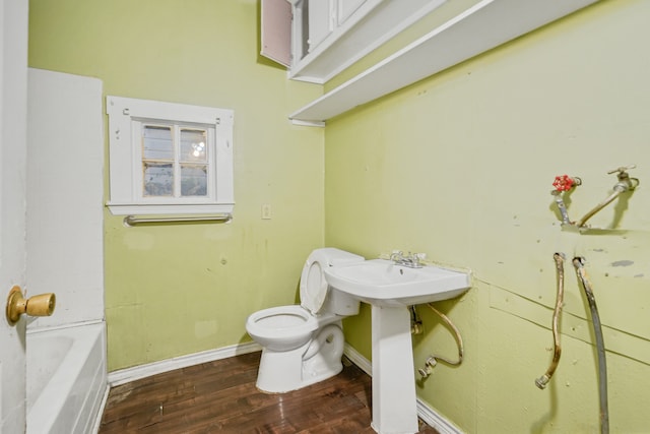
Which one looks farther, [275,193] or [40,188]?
[275,193]

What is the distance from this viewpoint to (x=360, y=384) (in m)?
2.01

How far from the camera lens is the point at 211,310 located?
2.29 m

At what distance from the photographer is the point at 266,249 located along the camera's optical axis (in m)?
2.43

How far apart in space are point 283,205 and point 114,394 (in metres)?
1.61

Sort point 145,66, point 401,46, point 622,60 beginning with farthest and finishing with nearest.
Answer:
point 145,66, point 401,46, point 622,60

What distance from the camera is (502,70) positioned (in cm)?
131

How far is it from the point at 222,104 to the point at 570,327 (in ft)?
7.48

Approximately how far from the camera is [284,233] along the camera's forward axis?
2.49 m

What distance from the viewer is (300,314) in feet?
7.14

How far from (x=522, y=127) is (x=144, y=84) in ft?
7.03

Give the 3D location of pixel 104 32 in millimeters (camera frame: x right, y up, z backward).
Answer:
(-1348, 1128, -1931)

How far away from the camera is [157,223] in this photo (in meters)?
2.10

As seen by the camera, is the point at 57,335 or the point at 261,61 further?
the point at 261,61

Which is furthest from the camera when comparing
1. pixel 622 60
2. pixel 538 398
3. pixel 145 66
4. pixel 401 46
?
pixel 145 66

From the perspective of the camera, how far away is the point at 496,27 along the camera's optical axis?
1.19 meters

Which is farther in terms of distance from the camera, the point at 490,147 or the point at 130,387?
the point at 130,387

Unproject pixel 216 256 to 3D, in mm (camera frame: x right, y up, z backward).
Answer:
(-778, -285, -2277)

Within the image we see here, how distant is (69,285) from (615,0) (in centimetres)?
279

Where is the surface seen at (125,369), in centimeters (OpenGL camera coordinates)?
(-130, -99, -206)

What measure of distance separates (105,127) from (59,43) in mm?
511

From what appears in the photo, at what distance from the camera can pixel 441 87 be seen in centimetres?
157

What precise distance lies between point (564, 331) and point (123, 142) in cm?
244
